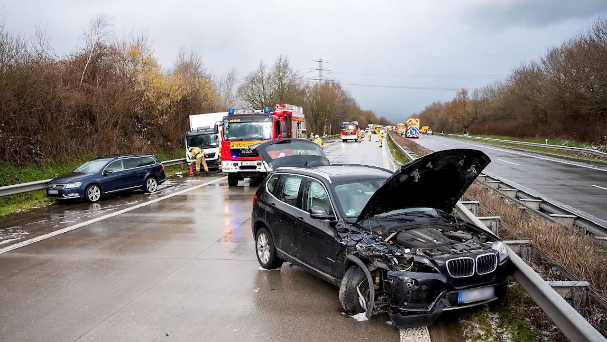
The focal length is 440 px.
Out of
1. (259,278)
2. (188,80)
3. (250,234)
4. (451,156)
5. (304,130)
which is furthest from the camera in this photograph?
(188,80)

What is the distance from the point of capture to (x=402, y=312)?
4.21 m

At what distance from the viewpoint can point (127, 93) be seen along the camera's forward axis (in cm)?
2392

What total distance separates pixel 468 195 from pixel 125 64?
72.7 feet

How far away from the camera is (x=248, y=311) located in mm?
5082

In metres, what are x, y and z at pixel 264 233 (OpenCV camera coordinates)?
(-0.59, 0.96, 6.77)

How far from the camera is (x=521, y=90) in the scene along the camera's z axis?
54188mm

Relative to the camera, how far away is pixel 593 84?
3388 cm

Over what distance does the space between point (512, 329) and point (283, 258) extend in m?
3.05

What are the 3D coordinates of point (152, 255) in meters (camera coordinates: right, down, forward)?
(-2.60, 1.46, 7.61)

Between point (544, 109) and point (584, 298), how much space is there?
160ft

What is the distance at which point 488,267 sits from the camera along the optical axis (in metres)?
4.38

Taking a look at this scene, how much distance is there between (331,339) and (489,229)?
4.14 meters

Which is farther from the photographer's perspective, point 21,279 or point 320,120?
point 320,120

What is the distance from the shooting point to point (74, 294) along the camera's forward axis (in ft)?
19.0

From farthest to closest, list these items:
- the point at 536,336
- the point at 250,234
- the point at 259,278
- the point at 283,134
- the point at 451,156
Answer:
the point at 283,134 → the point at 250,234 → the point at 259,278 → the point at 451,156 → the point at 536,336

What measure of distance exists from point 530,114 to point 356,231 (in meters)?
54.9

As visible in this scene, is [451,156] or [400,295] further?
[451,156]

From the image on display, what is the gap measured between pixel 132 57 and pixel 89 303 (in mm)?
23696

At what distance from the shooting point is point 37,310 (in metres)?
5.24

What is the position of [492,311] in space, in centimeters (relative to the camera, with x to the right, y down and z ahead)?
(204, 152, 479)

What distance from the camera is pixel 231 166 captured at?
681 inches

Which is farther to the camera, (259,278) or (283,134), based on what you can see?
(283,134)
